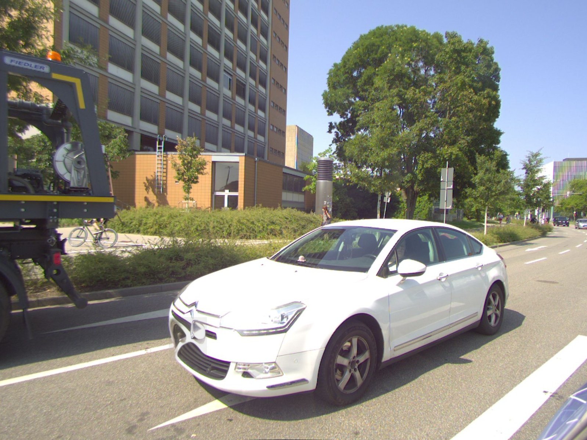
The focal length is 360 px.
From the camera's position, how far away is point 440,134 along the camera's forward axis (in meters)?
31.1

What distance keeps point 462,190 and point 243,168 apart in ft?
90.0

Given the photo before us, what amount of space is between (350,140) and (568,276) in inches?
297

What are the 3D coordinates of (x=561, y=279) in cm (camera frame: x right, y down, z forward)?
(663, 141, 910)

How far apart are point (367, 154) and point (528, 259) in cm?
684

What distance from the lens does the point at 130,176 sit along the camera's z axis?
2727cm

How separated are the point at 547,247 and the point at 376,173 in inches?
473

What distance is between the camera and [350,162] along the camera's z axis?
14.2 m

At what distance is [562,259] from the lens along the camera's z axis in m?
13.6

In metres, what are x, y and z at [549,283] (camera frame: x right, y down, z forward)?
(5.81, 1.39, 8.37)

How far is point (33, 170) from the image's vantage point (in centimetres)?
551

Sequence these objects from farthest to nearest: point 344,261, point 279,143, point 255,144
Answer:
point 279,143
point 255,144
point 344,261

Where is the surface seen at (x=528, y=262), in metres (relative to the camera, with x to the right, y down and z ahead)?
(7.87, 1.38, 12.29)

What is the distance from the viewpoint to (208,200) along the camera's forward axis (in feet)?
84.6

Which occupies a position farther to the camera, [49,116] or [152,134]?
[152,134]

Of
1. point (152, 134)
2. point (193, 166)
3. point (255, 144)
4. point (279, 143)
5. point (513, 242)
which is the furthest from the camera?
point (279, 143)

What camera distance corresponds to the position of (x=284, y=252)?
4.38 metres

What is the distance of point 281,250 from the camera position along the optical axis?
4445mm

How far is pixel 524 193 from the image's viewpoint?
1198 inches

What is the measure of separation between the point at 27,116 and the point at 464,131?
31.1 metres

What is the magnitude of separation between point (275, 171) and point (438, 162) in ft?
43.2

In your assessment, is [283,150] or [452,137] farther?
[283,150]

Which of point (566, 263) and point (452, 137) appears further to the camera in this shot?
point (452, 137)
